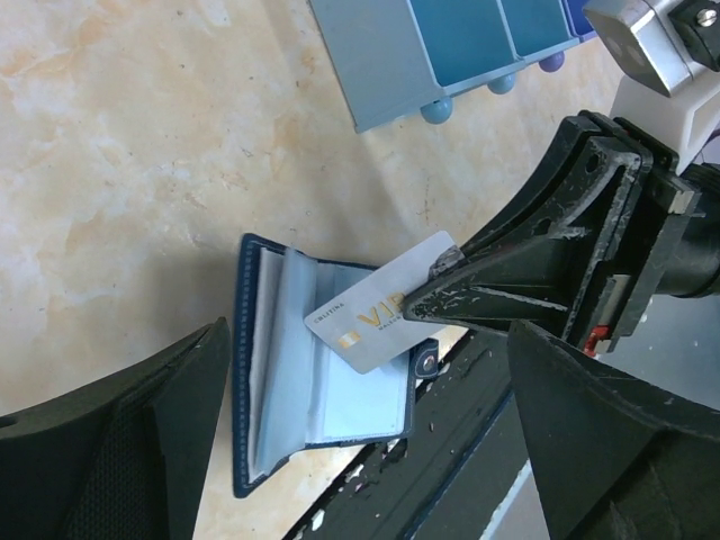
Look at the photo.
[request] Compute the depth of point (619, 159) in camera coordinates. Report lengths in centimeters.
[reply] 18.4 cm
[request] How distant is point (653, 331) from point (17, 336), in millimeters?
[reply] 586 mm
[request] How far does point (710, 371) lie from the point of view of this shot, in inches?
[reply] 25.4 in
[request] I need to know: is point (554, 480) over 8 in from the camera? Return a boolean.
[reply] false
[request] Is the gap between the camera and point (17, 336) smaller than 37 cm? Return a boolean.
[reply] true
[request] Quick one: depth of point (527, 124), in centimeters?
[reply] 41.5 cm
